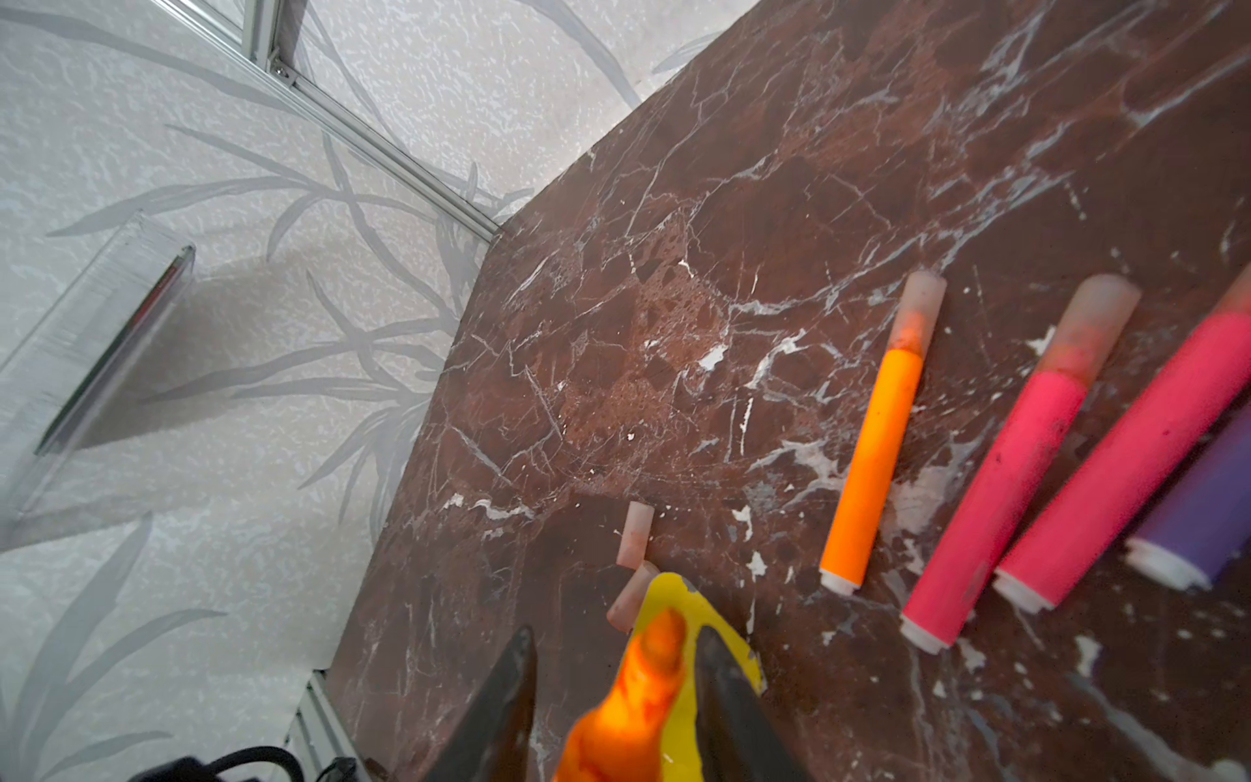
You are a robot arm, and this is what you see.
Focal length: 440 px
* **the translucent pinkish pen cap located at <1101, 305> tip-to-tip length:** 3.6 centimeters.
* **Euclidean the translucent pinkish pen cap located at <1101, 305>–the slim orange marker pen located at <853, 530>:** 10.8 centimeters.
* **the slim orange marker pen located at <853, 530> camera depth:** 17.6 centimeters.
